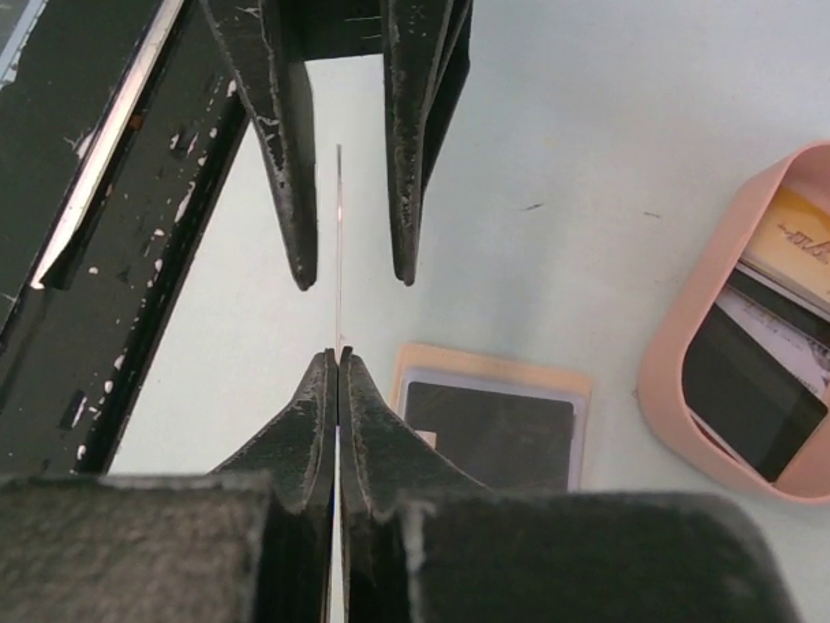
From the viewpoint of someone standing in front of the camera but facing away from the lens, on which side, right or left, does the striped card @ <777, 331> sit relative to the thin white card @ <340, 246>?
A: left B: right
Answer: B
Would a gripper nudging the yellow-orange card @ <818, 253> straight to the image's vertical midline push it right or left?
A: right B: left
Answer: B
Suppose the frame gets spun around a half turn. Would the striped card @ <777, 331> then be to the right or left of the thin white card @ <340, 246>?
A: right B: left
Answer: B
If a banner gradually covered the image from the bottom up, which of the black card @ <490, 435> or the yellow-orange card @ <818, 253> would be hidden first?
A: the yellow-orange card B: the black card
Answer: B
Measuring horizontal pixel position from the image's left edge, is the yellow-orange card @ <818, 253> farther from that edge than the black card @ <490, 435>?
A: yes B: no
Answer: A
